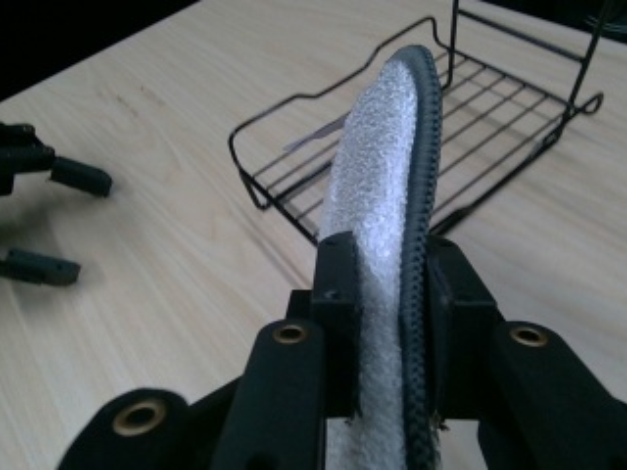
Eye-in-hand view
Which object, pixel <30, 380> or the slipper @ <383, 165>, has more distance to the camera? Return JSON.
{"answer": "pixel <30, 380>"}
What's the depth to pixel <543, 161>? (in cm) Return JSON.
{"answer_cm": 28.7}
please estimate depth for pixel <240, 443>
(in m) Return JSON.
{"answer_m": 0.049}
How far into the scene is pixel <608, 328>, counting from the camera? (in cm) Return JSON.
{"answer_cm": 21.3}
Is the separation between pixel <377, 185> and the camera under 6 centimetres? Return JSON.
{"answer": false}
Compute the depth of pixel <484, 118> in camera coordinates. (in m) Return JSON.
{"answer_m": 0.325}
